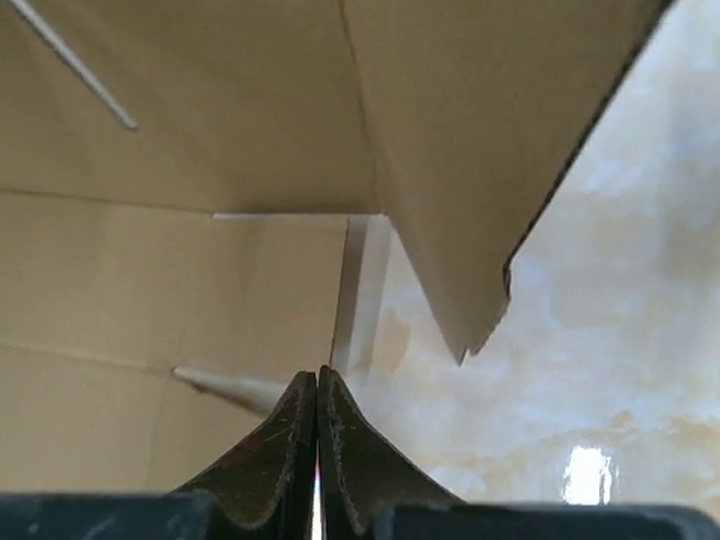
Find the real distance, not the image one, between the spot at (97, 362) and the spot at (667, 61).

approx 22.9 centimetres

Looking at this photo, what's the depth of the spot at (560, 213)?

About 20.5 centimetres from the camera.

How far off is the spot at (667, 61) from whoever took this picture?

About 21.4 centimetres.

